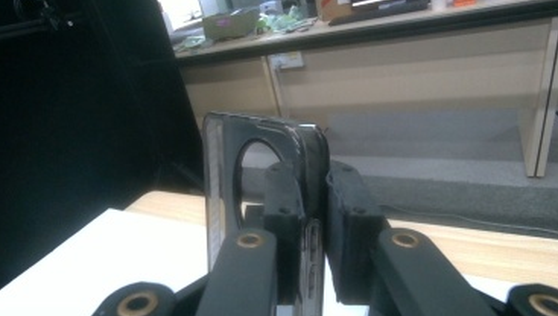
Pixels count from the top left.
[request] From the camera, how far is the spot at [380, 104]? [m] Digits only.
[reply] 1.60
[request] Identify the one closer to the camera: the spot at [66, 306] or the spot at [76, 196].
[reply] spot at [66, 306]
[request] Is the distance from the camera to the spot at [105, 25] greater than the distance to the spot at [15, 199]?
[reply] Yes.
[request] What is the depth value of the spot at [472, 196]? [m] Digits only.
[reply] 1.46
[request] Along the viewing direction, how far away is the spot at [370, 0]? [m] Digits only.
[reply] 1.64
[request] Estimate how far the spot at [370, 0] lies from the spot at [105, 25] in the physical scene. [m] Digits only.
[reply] 1.22
